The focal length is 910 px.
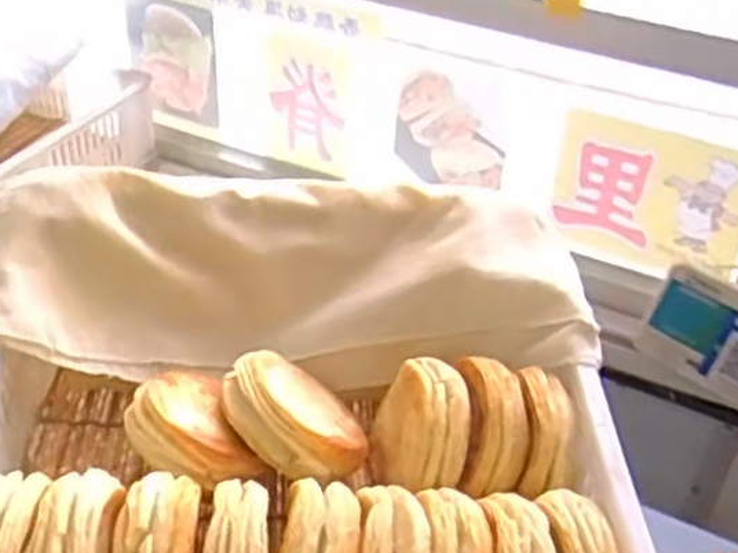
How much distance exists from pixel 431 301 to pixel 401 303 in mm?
24

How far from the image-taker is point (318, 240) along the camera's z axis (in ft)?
2.388

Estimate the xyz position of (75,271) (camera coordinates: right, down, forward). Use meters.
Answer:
(-0.215, -0.004, 0.668)

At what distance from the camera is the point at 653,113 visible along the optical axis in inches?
37.80

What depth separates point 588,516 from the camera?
21.73 inches

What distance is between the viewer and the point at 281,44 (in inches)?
44.73

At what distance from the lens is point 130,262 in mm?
688

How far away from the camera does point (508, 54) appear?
100.7cm

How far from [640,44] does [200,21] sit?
22.29 inches

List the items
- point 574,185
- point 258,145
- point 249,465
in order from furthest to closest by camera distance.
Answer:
point 258,145, point 574,185, point 249,465

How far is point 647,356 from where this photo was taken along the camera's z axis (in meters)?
1.030

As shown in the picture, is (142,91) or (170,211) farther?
(142,91)

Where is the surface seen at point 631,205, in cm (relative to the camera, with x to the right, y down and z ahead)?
(29.7, -8.1, 102.7)

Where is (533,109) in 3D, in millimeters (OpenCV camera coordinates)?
(188, -191, 1027)

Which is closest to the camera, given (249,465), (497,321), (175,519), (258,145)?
(175,519)

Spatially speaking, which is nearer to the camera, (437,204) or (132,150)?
(437,204)

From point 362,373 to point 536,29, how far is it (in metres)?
0.440

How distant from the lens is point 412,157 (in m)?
1.121

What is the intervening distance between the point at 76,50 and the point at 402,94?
1.478 feet

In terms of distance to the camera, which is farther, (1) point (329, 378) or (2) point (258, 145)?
(2) point (258, 145)

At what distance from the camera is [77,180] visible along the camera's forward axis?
0.705 m

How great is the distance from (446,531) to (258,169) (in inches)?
30.51

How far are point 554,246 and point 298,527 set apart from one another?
322 mm
